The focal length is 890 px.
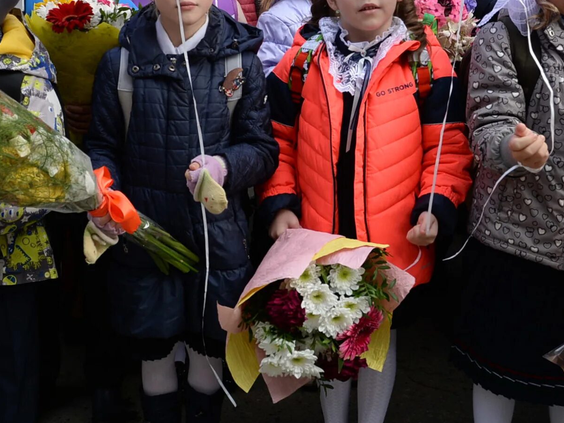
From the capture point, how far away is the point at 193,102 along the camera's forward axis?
265 centimetres

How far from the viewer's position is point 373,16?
8.80 feet

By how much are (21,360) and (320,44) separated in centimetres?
139

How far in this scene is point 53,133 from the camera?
240 cm

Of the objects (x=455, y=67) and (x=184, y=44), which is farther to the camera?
(x=455, y=67)

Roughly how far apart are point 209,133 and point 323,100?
369mm

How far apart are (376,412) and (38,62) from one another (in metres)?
1.58

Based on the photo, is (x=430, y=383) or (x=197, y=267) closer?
(x=197, y=267)

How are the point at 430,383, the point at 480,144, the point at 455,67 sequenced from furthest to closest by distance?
the point at 430,383 → the point at 455,67 → the point at 480,144

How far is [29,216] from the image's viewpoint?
2652 mm

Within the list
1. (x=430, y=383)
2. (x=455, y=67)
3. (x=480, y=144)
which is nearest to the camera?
(x=480, y=144)

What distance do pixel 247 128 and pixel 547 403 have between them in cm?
125

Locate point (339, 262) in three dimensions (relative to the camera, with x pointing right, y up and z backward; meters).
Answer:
(0.15, -0.14, -2.44)

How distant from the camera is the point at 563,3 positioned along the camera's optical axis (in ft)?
8.64

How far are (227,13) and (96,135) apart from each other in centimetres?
63

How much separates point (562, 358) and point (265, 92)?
118 cm

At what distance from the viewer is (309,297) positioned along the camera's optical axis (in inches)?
96.9

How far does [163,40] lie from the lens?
2.74 metres

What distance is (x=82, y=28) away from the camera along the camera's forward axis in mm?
2986

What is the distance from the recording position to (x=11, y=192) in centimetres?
235

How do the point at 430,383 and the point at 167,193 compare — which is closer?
the point at 167,193

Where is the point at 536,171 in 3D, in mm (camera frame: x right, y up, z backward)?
(736, 120, -2596)

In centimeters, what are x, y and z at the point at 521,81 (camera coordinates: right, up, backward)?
(71, 39, -265)
